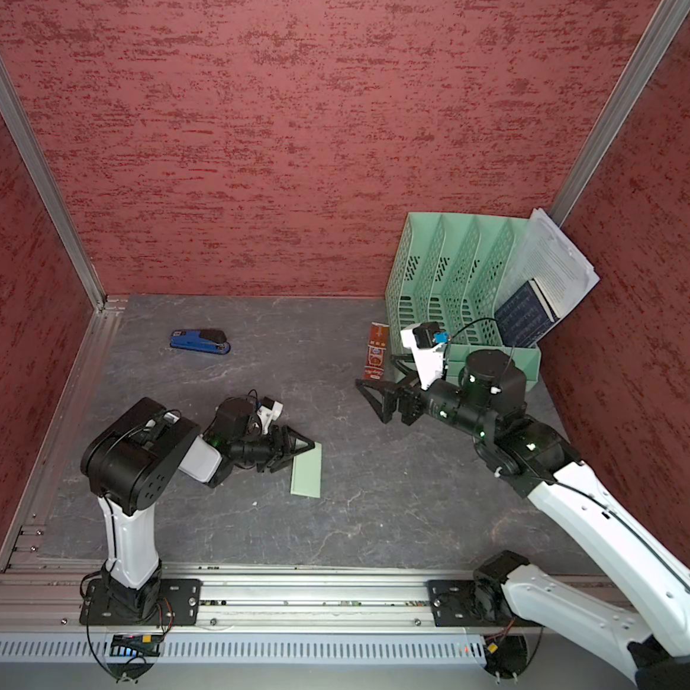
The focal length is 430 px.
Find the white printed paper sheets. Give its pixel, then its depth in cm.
(547, 254), 97.0 cm
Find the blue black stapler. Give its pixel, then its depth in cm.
(198, 339), 108.3 cm
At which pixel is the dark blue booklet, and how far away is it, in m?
(523, 317), 1.017 m
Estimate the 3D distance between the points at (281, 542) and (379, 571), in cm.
19.1
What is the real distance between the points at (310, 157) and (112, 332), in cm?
69.1
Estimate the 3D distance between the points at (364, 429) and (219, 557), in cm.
40.2
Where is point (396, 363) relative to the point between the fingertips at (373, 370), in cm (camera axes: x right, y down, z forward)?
4.3, -1.1, 2.1
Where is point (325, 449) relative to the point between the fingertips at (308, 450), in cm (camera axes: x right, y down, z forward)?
3.9, 0.7, 3.1
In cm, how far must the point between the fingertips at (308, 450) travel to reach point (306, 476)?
5.5
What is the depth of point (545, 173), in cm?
97.7
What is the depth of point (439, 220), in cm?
106.1
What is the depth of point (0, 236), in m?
0.848
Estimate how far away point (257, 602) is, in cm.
77.0
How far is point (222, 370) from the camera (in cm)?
107.0
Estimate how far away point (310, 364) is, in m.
1.086
